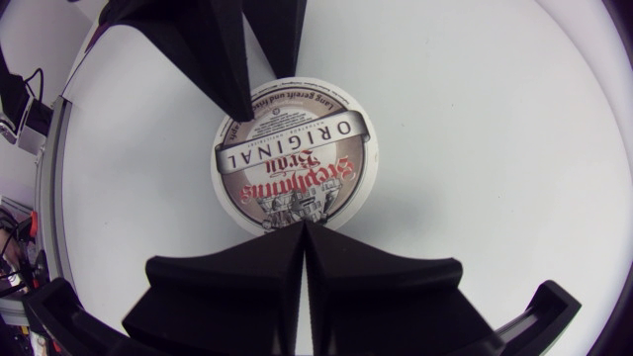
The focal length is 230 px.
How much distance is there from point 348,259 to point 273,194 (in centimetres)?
6.3

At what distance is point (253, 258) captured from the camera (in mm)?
69

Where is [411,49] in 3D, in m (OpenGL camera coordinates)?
(0.076, 0.086, -0.137)

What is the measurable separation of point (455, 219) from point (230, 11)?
0.472ft

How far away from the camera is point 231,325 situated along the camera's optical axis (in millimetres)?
41

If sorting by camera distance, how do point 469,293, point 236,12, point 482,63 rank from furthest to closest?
point 482,63, point 469,293, point 236,12

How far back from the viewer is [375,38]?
14.4 cm

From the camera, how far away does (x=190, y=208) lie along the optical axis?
128 mm

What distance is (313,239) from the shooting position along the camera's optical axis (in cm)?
9.1

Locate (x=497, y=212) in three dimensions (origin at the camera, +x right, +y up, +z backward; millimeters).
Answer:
(116, -28, -99)

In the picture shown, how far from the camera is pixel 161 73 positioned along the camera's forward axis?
17.1cm

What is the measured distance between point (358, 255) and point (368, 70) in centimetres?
11.6

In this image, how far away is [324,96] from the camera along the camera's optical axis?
0.438ft

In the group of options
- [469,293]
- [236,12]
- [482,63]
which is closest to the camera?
[236,12]

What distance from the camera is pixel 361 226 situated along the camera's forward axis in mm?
111

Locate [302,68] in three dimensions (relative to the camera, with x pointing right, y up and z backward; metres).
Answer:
(-0.004, 0.067, -0.144)

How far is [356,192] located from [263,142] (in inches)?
2.37

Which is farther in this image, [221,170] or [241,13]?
[221,170]

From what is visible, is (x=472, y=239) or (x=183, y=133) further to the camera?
(x=183, y=133)

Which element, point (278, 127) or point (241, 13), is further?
point (278, 127)

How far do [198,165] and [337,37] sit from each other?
135 millimetres

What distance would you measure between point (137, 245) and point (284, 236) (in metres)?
0.126

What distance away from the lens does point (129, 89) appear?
17.8 cm
